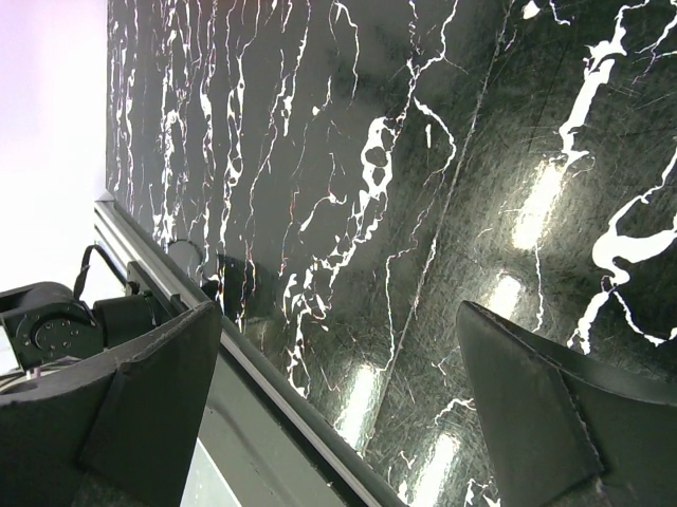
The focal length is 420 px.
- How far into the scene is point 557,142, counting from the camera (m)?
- roughly 0.161 metres
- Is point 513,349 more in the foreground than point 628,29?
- yep
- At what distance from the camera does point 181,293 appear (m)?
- roughly 0.455 metres
